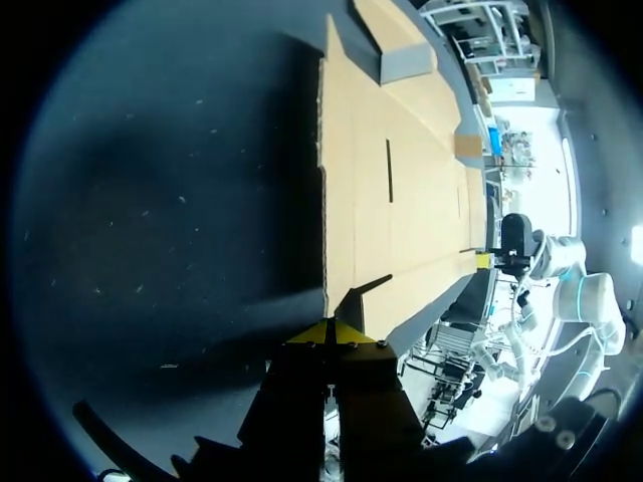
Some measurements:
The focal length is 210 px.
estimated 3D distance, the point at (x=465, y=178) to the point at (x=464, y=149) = 6.0 centimetres
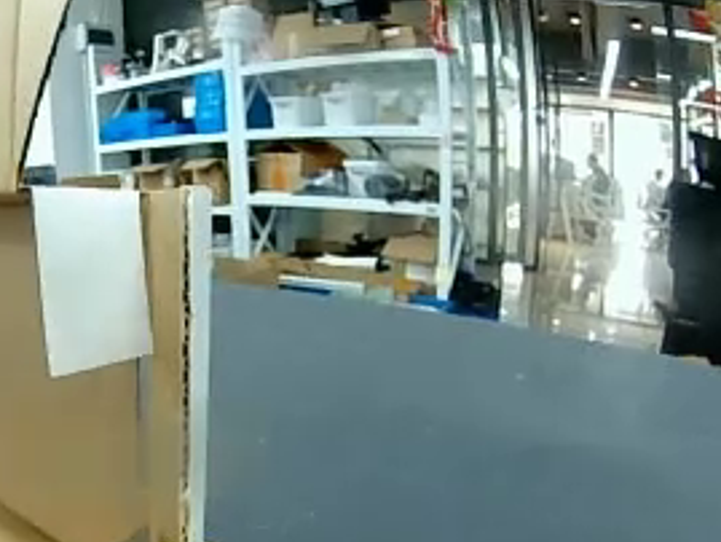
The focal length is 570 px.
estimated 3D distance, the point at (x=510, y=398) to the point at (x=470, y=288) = 236.4 centimetres
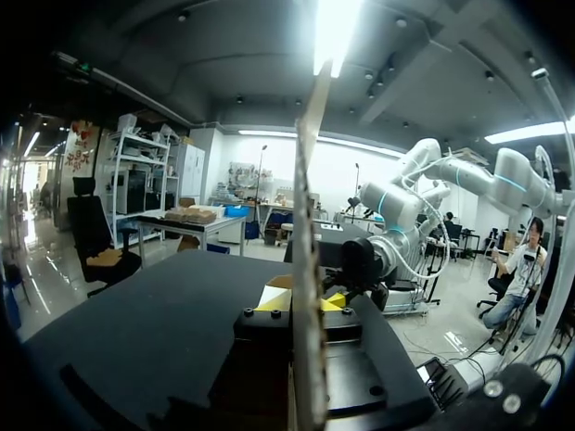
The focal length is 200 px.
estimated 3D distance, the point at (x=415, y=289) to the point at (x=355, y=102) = 388.4 centimetres
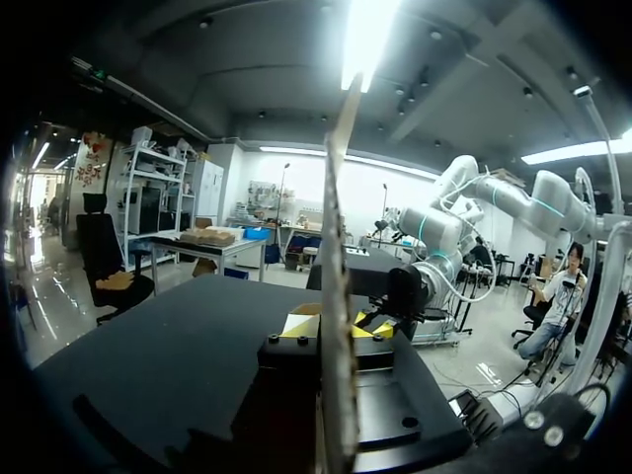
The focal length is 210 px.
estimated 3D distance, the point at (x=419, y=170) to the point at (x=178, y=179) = 506.3 centimetres
